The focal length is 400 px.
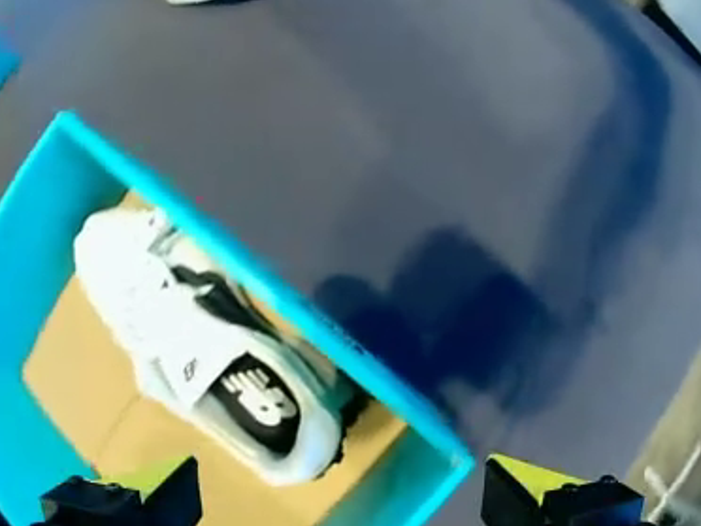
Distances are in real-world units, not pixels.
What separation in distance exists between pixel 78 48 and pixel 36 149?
0.323 metres

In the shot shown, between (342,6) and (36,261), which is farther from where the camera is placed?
(342,6)

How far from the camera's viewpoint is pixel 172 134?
1.233ft

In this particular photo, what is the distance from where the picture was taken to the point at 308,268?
1.143 ft

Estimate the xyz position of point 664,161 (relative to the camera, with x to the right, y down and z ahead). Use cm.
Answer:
(37.4, -13.6, 35.9)

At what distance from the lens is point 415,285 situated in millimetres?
344

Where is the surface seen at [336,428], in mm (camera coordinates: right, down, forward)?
(-9, 110, 249)

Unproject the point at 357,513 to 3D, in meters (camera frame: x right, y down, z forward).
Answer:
(0.006, 0.185, 0.254)

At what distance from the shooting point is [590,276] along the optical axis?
34.1 cm

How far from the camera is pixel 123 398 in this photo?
0.329 m

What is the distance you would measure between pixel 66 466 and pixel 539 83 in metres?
0.645

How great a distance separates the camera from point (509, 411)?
1.061 ft

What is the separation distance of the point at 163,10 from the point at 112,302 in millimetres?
404

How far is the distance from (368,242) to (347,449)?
0.183 m

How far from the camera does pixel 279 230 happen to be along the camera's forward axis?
0.355 metres

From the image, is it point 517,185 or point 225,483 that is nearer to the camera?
point 225,483

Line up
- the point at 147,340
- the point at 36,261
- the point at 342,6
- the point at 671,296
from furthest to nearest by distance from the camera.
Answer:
the point at 342,6 → the point at 671,296 → the point at 36,261 → the point at 147,340

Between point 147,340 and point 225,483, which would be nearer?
point 147,340

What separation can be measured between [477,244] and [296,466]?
0.244 m

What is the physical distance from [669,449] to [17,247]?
179.5 centimetres

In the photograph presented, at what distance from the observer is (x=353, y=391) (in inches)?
12.50

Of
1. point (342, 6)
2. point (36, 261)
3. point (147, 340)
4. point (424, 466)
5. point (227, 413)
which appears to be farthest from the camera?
point (342, 6)

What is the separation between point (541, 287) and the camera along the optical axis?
13.40 inches
